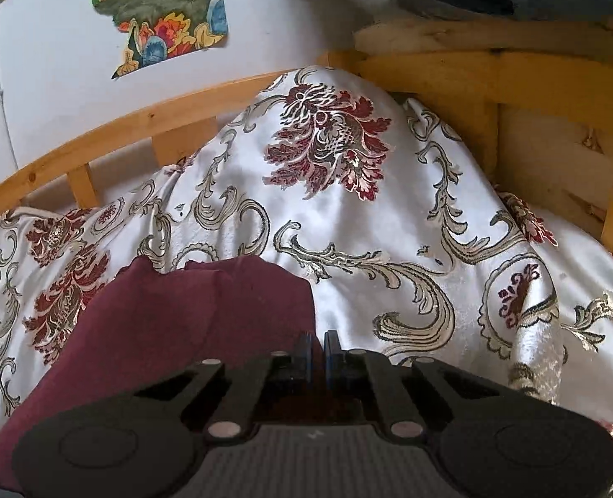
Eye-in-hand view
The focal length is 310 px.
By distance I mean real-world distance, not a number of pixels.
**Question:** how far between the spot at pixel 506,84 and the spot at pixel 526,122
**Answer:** 0.041 metres.

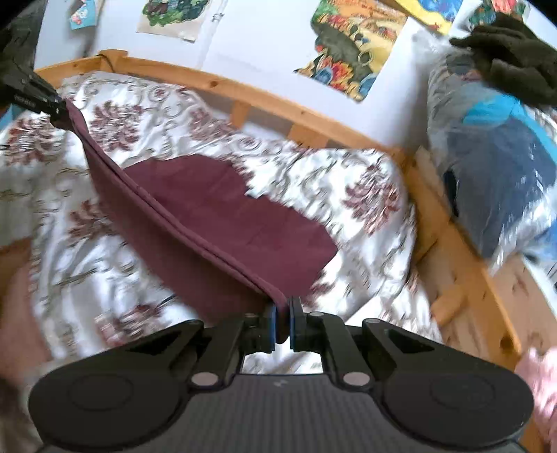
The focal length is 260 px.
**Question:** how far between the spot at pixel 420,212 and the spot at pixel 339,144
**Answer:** 0.326 metres.

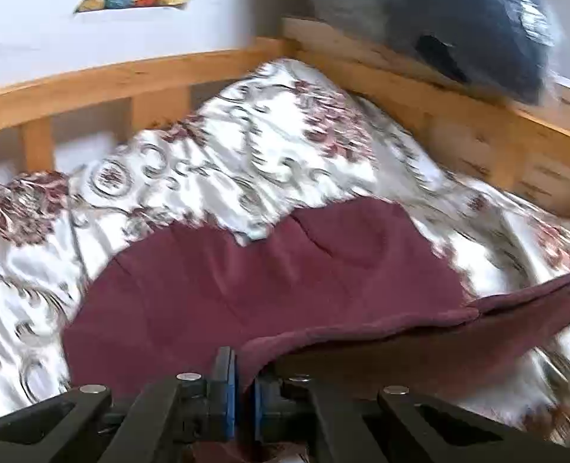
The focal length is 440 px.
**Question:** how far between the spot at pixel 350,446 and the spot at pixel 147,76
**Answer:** 0.693 metres.

